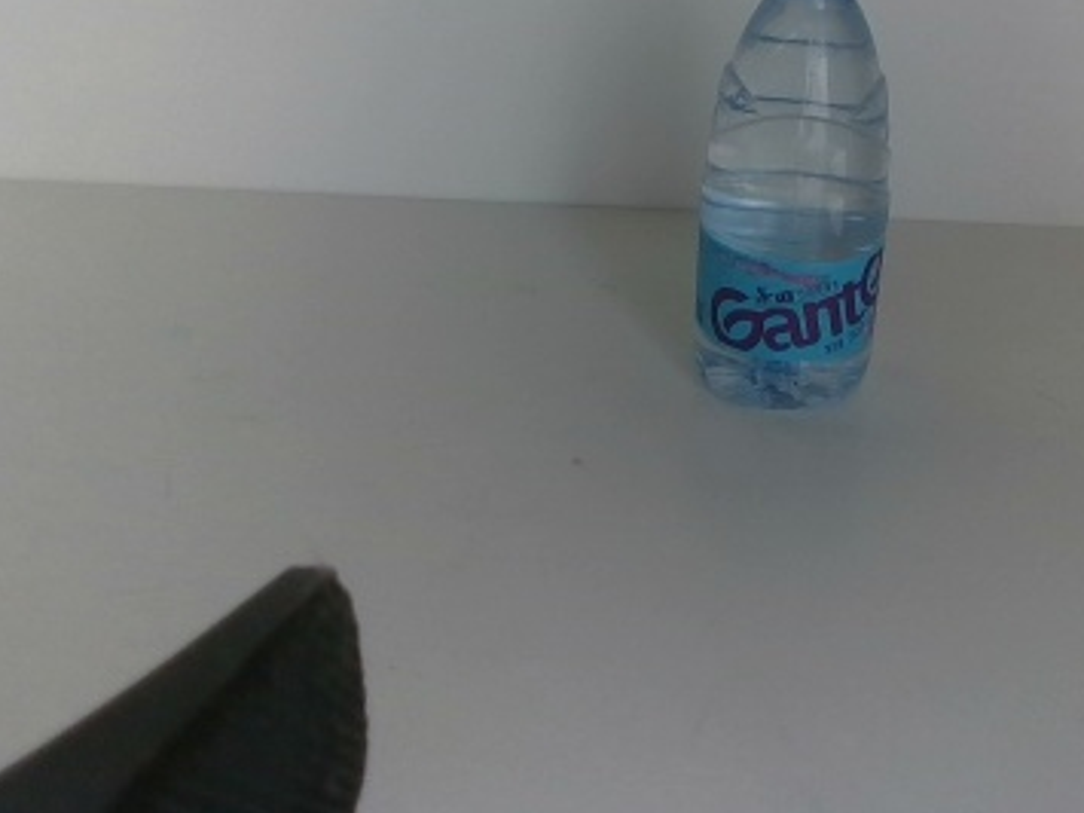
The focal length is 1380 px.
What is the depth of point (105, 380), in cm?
48.9
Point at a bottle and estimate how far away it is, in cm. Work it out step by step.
Pixel: (798, 136)
Edge pixels: (706, 160), (886, 168)
Apparent span = sqrt((886 - 706)**2 + (168 - 160)**2) = 180 px
Real span ~ 6.3 cm
Distance = focal length * real span / apparent span = 1380 * 6.3 / 180 = 48.3 cm
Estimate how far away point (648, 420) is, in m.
0.50
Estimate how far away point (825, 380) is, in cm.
49.9
